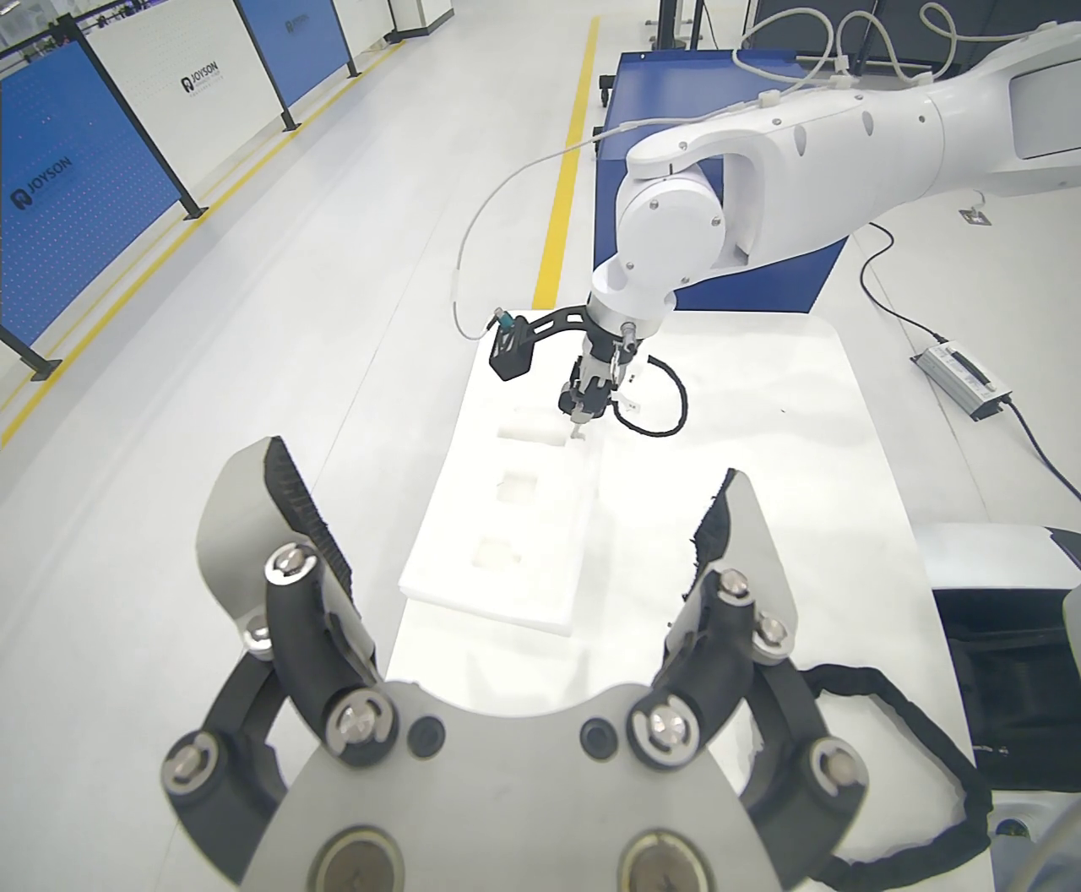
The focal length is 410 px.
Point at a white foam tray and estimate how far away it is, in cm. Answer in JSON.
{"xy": [501, 540], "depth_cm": 48.0}
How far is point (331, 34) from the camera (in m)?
3.649
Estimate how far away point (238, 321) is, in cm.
190.1
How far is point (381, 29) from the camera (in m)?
4.389
